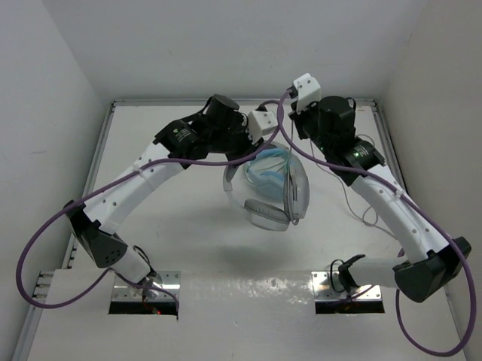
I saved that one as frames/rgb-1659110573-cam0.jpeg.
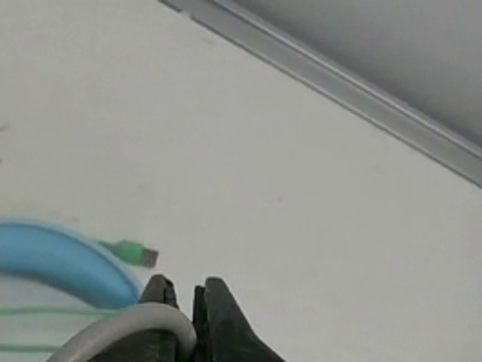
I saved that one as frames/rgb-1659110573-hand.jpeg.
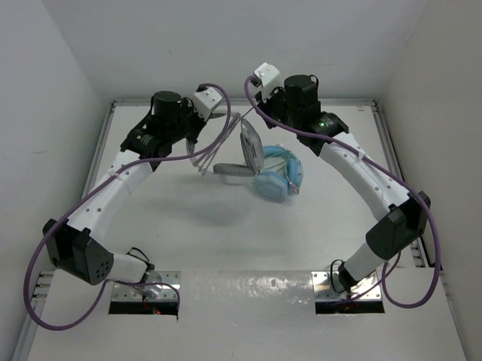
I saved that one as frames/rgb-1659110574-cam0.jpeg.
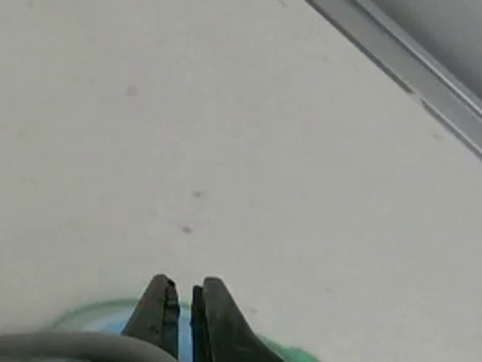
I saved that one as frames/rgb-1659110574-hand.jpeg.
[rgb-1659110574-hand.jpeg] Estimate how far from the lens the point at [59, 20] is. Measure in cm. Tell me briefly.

Depth: 51.0 cm.

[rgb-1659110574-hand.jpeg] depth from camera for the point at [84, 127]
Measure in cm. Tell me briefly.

Roughly 48.9 cm.

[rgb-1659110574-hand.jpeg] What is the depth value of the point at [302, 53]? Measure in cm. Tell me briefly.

About 55.5 cm.

